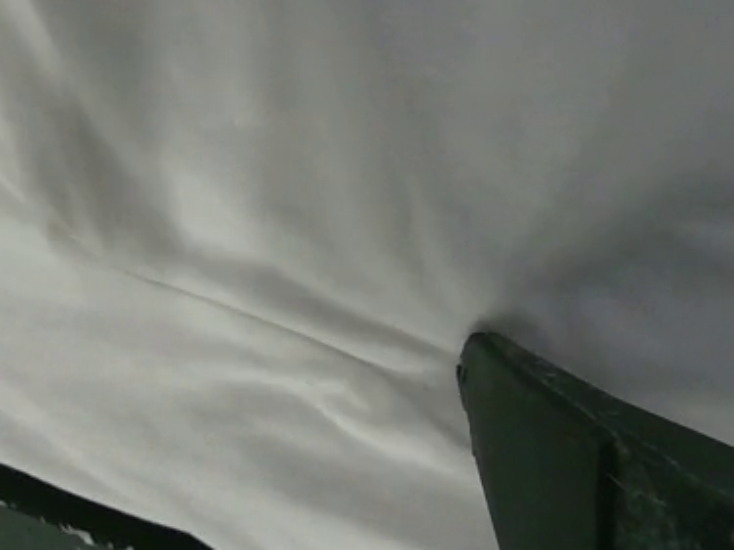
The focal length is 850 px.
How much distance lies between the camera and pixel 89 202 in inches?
6.44

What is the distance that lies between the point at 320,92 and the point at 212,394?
82mm

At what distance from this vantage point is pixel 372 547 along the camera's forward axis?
202 mm

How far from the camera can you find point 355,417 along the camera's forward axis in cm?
17.9

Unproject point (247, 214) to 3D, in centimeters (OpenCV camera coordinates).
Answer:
(-2.2, -1.1, 15.4)

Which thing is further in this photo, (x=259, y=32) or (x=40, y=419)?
(x=40, y=419)

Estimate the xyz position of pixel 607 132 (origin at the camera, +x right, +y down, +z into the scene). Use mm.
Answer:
(33, -20, 127)

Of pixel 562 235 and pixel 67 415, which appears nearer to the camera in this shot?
pixel 562 235

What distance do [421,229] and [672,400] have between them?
0.167 feet

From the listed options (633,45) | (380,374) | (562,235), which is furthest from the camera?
(380,374)

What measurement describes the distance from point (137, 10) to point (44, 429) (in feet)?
0.43

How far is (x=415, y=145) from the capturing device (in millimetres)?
136

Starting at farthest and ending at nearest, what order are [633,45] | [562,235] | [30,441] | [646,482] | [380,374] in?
1. [30,441]
2. [380,374]
3. [562,235]
4. [633,45]
5. [646,482]

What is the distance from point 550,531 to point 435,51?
68 millimetres

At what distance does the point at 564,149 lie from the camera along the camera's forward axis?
130mm

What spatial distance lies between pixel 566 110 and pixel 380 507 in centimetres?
10.5

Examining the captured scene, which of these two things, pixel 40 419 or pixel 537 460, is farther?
pixel 40 419

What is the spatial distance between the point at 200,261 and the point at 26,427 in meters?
0.09

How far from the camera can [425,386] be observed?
167 mm

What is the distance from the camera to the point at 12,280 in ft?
0.61

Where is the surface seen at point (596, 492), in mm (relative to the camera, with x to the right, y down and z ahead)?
(25, 24, 101)

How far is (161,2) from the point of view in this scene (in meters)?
0.13

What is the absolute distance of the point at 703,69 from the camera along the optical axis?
0.12m
